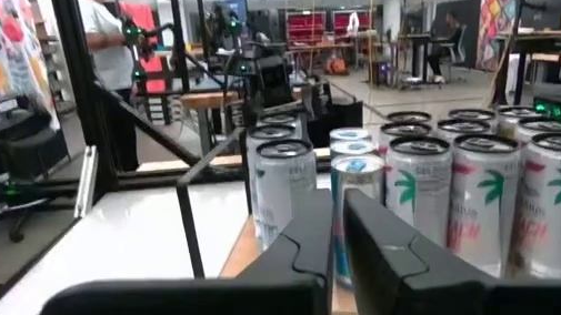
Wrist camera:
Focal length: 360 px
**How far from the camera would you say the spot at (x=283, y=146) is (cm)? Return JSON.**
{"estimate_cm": 35}

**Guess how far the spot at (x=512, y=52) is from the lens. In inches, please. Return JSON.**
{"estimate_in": 156}

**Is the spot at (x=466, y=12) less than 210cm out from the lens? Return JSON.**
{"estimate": false}

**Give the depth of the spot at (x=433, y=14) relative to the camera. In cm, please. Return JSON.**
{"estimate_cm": 457}

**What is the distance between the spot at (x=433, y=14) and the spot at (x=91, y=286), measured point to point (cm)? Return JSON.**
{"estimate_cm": 533}

